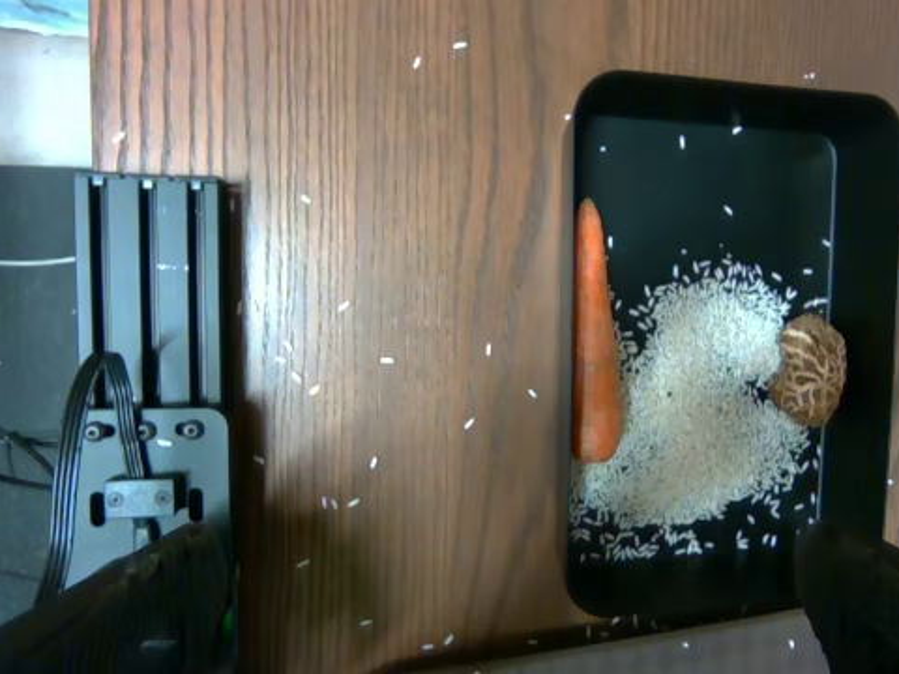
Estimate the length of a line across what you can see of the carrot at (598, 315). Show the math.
Physical size ≈ 12.5 cm
Opposite edges: (597, 461), (599, 218)
Apparent size = √((599 − 597)² + (461 − 218)²) = 243 px
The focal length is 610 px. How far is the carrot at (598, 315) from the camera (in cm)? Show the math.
Distance from the camera = focal length × physical size ÷ apparent size = 610 × 12.5 ÷ 243 = 31.4 cm
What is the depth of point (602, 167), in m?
0.325
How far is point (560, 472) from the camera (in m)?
0.335
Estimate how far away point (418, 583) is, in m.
0.326
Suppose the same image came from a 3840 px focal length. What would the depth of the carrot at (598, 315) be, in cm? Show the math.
Distance from the camera = focal length × physical size ÷ apparent size = 3840 × 12.5 ÷ 243 = 197.5 cm
